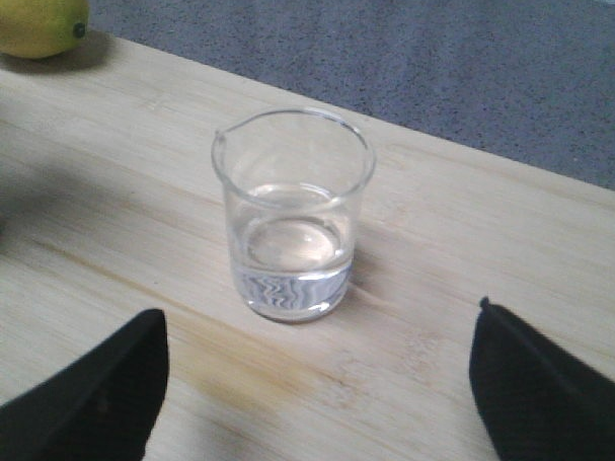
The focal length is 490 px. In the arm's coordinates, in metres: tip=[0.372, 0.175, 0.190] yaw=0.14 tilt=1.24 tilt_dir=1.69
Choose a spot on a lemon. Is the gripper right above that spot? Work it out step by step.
Lemon: at (44, 7)
Going straight down, the gripper lands at: (324, 436)
Gap right in the image ≈ -0.141 m
Gap up in the image ≈ 0.195 m
Image right, in the arm's axes = (cos(yaw), sin(yaw)) = (cos(0.14), sin(0.14)) = (0.990, 0.140)
Image up, in the arm's axes = (-sin(yaw), cos(yaw)) = (-0.140, 0.990)
Move = gap right × image right + gap up × image up = -0.141 × (0.990, 0.140) + 0.195 × (-0.140, 0.990) = (-0.167, 0.173) m
Target = tip + move = (0.372, 0.175) + (-0.167, 0.173) = (0.205, 0.348) m
Length of the move = √((-0.167)² + 0.173²) = 0.240 m
Lined up (within 0.02 m)? 0.240 ≥ 0.02, so no
